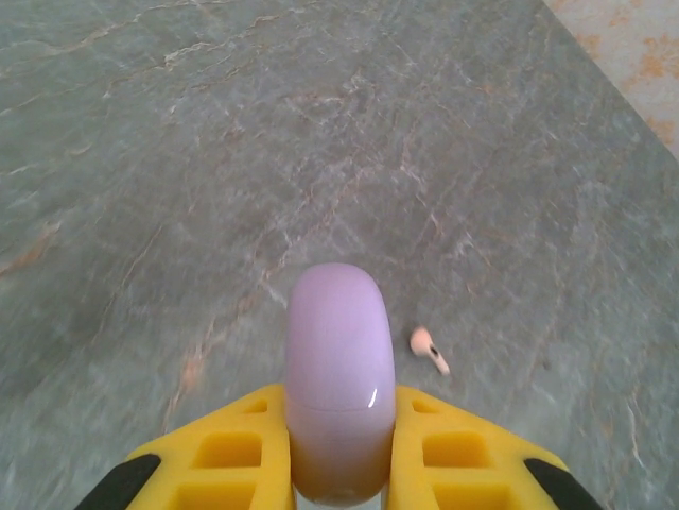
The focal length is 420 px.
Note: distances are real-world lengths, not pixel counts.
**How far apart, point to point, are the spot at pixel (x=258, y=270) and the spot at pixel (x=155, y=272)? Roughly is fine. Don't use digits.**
Fifty-six millimetres.

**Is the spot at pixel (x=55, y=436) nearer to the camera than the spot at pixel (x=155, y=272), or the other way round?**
The spot at pixel (x=55, y=436).

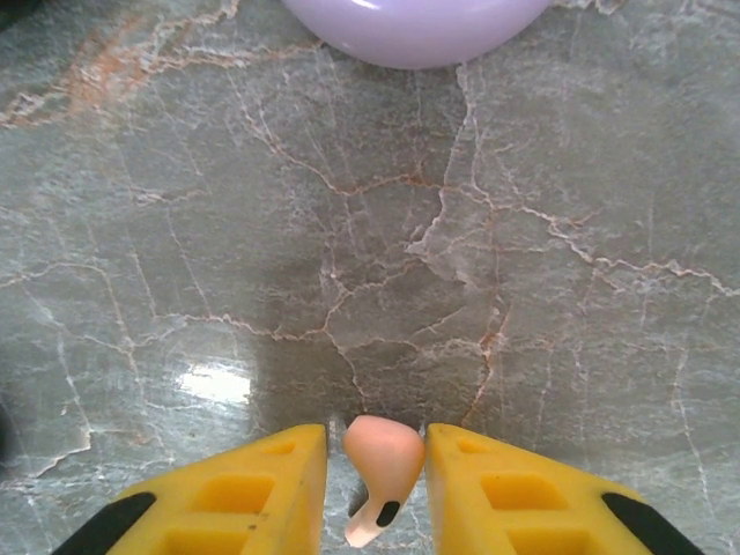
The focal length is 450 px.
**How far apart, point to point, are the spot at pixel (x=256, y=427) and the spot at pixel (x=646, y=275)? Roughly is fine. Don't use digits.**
Eighty-three millimetres.

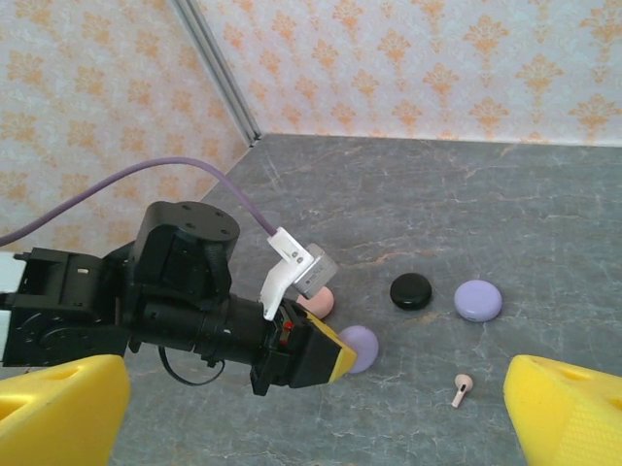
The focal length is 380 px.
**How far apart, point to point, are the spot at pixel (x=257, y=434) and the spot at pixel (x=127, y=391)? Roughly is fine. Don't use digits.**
Three hundred sixty-six millimetres.

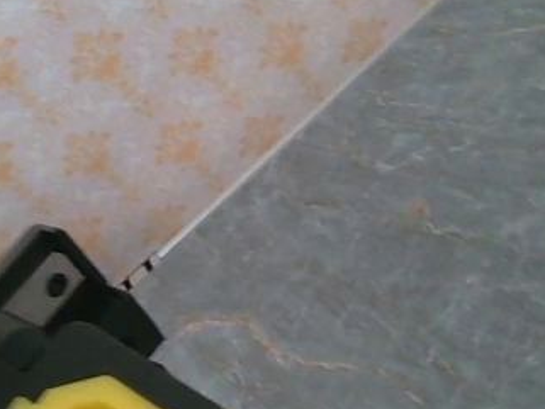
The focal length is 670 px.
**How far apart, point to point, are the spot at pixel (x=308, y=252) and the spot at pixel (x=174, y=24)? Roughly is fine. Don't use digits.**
Two hundred fifty-six millimetres.

